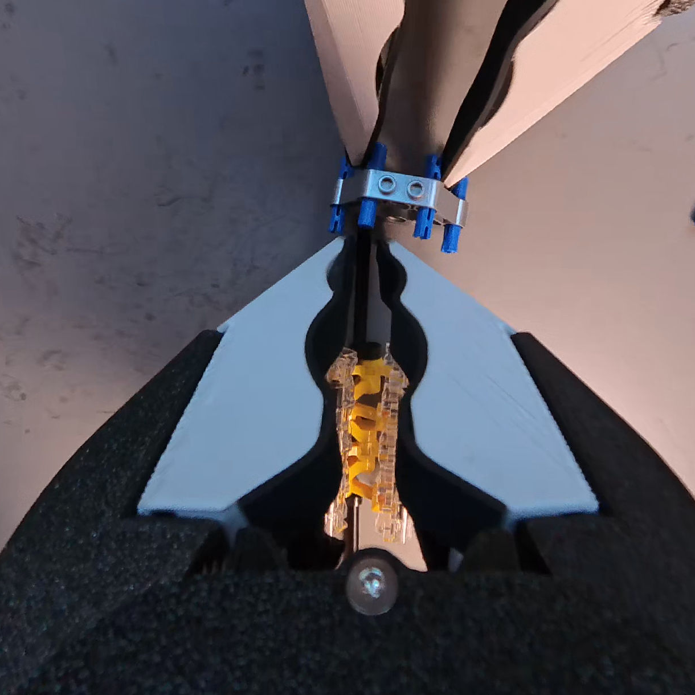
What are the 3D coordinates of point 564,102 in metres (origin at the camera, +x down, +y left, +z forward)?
(-0.079, -0.069, 0.133)

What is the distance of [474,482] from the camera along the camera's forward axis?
69 millimetres

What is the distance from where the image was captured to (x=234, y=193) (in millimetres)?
149

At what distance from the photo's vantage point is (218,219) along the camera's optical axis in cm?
15.3

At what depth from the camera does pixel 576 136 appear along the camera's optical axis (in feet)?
0.447

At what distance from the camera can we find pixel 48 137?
0.145 metres

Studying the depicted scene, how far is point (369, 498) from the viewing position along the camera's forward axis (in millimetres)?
187

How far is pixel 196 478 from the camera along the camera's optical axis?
0.236 ft

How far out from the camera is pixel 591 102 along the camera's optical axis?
0.434 ft

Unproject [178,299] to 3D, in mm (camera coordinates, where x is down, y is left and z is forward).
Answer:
(-19, 58, 164)

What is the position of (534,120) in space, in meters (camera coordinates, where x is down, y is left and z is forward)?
(-0.055, -0.045, 0.100)

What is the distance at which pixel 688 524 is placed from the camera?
63 mm
